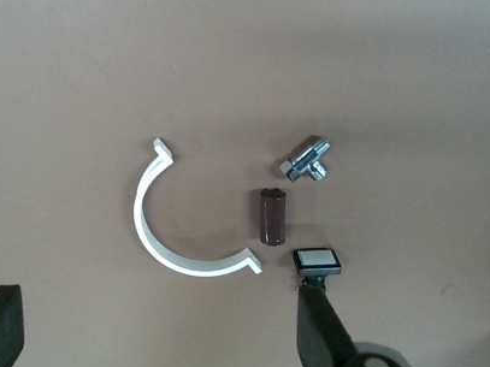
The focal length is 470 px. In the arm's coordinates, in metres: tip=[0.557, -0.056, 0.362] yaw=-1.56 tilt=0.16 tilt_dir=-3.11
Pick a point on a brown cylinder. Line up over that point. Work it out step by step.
Brown cylinder: pixel (272, 197)
Where the gripper would land: (178, 113)
Error right in the picture ≈ 0.103 m
Error up in the picture ≈ -0.094 m
Picture right, in the arm's axes = (cos(yaw), sin(yaw)) = (cos(-1.56), sin(-1.56)) = (0.011, -1.000)
Picture up, in the arm's axes = (-sin(yaw), cos(yaw)) = (1.000, 0.011)
Move = error right × picture right + error up × picture up = 0.103 × (0.011, -1.000) + (-0.094) × (1.000, 0.011) = (-0.093, -0.104) m
New position = tip + move = (0.557, -0.056) + (-0.093, -0.104) = (0.464, -0.160) m
Length of the move = √((-0.093)² + (-0.104)²) = 0.140 m
Lined up to begin with (within 0.02 m)? 0.140 ≥ 0.02, so no
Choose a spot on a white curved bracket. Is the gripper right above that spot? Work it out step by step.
White curved bracket: pixel (192, 267)
Where the gripper would land: (178, 113)
Error right in the picture ≈ 0.011 m
Error up in the picture ≈ -0.185 m
Picture right, in the arm's axes = (cos(yaw), sin(yaw)) = (cos(-1.56), sin(-1.56)) = (0.011, -1.000)
Picture up, in the arm's axes = (-sin(yaw), cos(yaw)) = (1.000, 0.011)
Move = error right × picture right + error up × picture up = 0.011 × (0.011, -1.000) + (-0.185) × (1.000, 0.011) = (-0.185, -0.013) m
New position = tip + move = (0.557, -0.056) + (-0.185, -0.013) = (0.372, -0.069) m
Length of the move = √((-0.185)² + (-0.013)²) = 0.185 m
Lined up (within 0.02 m)? 0.185 ≥ 0.02, so no
